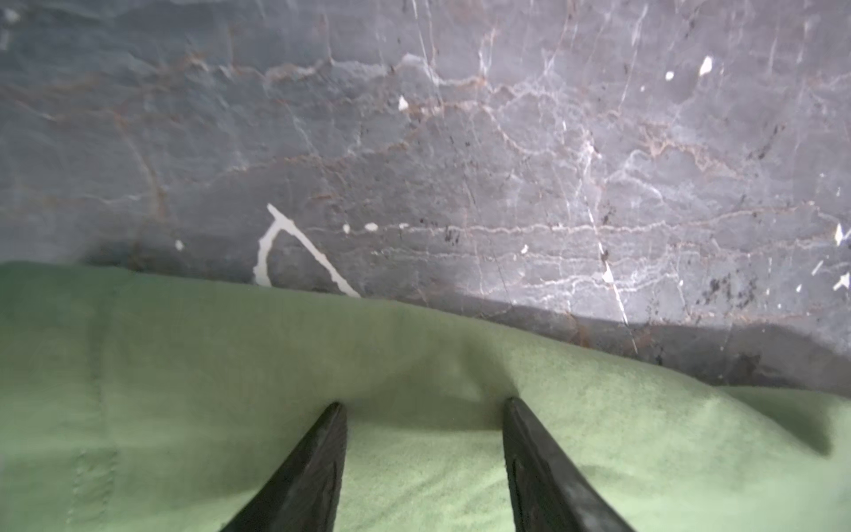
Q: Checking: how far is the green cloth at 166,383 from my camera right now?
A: 7.9 centimetres.
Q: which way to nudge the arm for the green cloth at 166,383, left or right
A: Left.
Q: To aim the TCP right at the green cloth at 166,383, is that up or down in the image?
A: Up.
